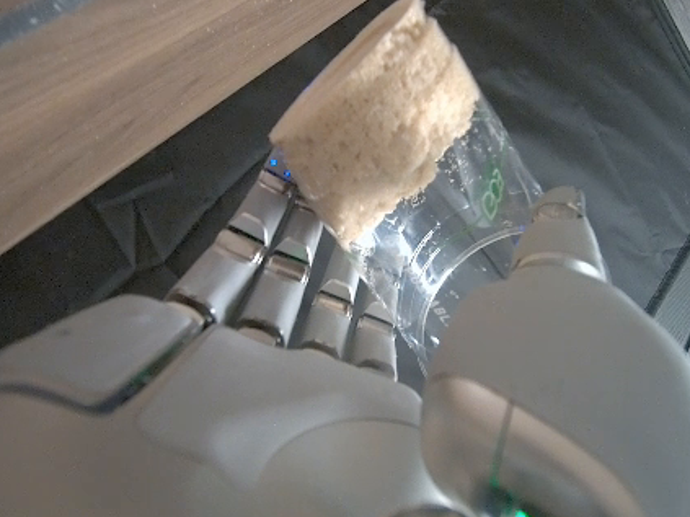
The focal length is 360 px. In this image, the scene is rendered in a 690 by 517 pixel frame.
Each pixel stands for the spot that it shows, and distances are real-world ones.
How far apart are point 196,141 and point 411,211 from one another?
0.473m

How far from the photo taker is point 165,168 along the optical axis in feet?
1.604

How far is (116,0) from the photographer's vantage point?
248 mm

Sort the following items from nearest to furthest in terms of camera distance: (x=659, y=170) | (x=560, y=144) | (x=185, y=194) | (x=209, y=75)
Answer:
(x=209, y=75) → (x=185, y=194) → (x=560, y=144) → (x=659, y=170)

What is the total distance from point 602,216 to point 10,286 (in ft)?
3.236

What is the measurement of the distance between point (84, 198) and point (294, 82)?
312 mm

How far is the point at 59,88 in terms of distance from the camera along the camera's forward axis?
10.78 inches

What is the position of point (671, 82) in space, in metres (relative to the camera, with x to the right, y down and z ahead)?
(0.794, -0.395, 0.853)

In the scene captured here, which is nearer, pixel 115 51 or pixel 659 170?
pixel 115 51

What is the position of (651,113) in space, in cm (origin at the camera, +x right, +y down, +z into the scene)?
(71.6, -31.2, 81.9)

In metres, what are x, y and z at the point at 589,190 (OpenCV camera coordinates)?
(0.513, -0.132, 0.737)

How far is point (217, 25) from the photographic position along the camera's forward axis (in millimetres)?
354

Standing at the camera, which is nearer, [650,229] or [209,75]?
[209,75]

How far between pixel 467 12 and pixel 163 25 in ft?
1.907

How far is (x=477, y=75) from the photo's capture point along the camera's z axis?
0.663m

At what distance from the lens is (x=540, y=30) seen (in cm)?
73.0

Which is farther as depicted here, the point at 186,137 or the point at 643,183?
the point at 643,183

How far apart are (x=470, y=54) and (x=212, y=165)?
1.624 feet

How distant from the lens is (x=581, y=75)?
75.7cm

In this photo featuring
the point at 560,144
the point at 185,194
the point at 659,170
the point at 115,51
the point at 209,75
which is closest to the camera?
the point at 115,51

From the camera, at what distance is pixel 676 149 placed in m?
0.838

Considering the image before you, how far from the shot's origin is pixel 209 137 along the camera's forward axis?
19.98 inches

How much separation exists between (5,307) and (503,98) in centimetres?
80.1
